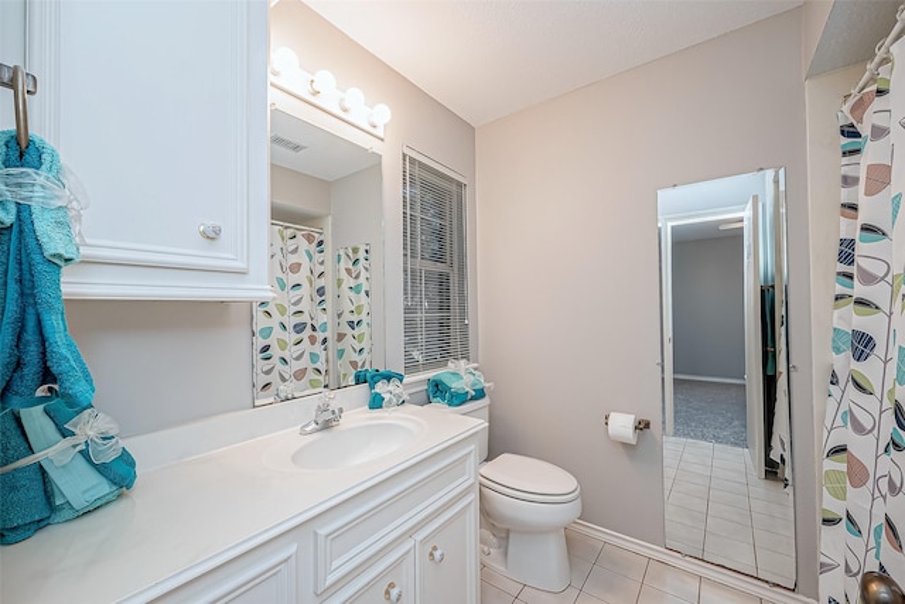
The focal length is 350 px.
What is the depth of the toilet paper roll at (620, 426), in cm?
167.1
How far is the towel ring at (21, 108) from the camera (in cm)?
51.0
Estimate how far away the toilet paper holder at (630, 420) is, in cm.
167.5
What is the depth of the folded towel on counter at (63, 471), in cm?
67.2
